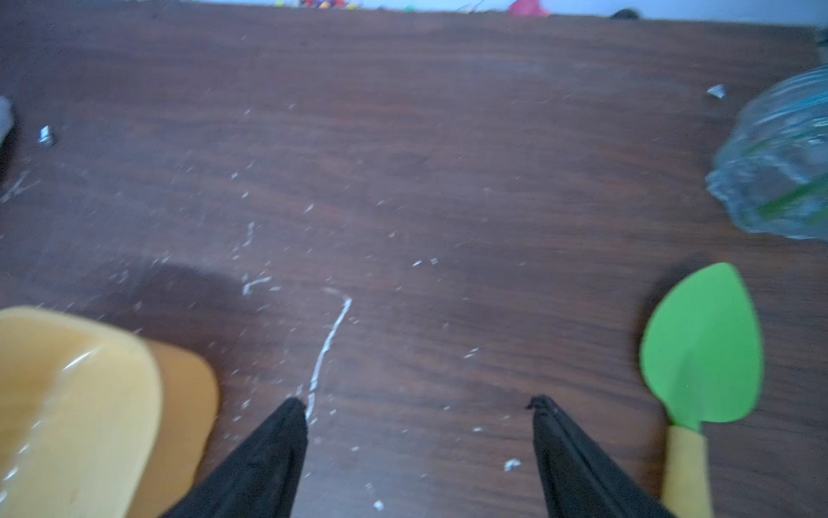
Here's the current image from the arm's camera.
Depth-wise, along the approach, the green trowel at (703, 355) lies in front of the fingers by 10 centimetres.
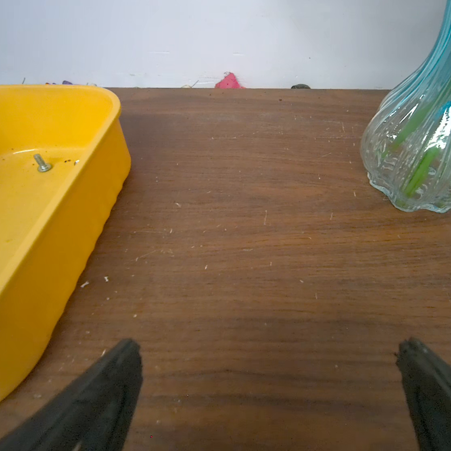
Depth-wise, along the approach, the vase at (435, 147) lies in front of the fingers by 15 centimetres.
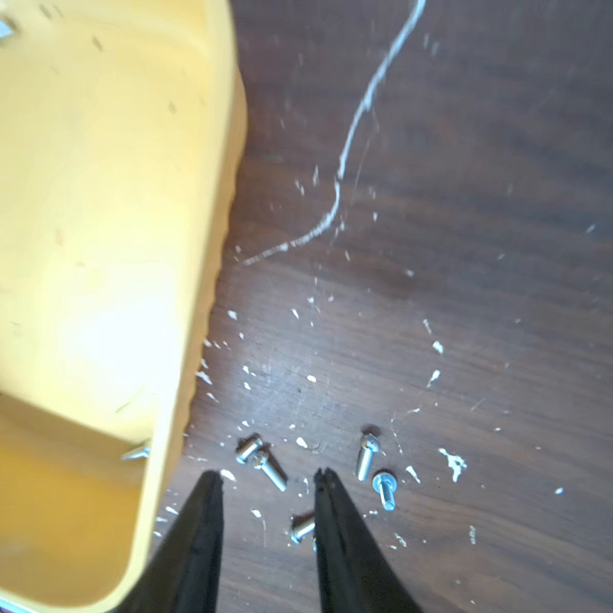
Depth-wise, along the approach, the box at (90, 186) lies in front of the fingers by 11 centimetres.
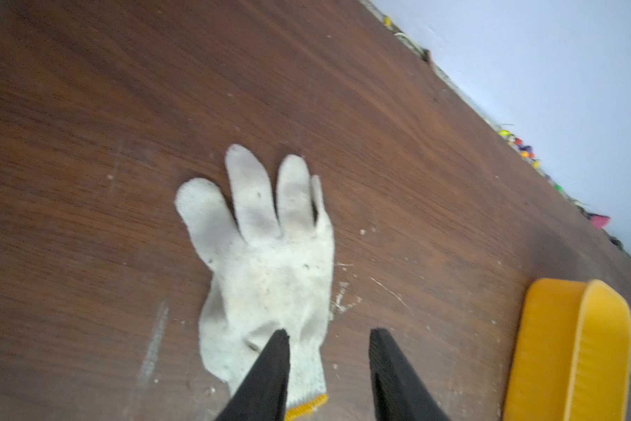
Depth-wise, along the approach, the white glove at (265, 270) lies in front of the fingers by 8 centimetres.
